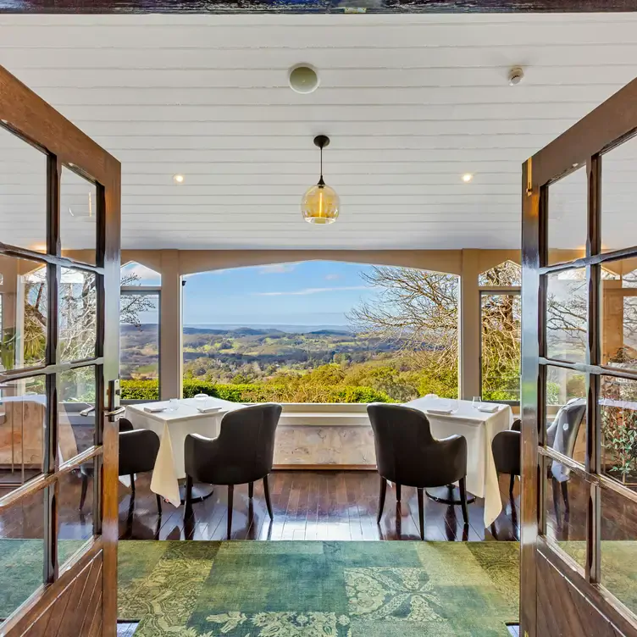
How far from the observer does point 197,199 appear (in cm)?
307

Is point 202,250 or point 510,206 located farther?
point 202,250

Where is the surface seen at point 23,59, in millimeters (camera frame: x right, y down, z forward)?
(-1374, -1205, 1793)

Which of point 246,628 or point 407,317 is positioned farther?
point 407,317

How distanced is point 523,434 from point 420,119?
5.72ft

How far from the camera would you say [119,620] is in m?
1.94

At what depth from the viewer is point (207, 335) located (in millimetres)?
5531

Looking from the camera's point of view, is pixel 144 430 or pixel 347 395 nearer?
pixel 144 430

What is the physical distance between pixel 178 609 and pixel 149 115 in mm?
2675

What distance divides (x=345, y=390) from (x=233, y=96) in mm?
4051

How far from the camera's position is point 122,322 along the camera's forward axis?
4445mm

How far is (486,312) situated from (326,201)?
10.0ft

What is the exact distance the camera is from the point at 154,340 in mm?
4363

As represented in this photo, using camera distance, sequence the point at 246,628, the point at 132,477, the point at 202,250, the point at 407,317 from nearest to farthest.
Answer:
1. the point at 246,628
2. the point at 132,477
3. the point at 202,250
4. the point at 407,317

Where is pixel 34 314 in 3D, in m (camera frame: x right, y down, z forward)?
(-0.86, -0.01, 1.16)

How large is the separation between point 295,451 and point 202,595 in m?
2.07

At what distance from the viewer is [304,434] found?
414cm

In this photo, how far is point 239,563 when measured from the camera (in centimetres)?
242

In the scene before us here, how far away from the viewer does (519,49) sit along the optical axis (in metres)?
1.73

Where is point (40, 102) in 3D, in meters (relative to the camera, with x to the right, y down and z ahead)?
(-0.81, -0.63, 1.12)

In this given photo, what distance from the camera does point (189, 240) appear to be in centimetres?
388

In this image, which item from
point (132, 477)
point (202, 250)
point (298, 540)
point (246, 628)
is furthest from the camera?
point (202, 250)

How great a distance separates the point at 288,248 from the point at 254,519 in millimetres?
2592
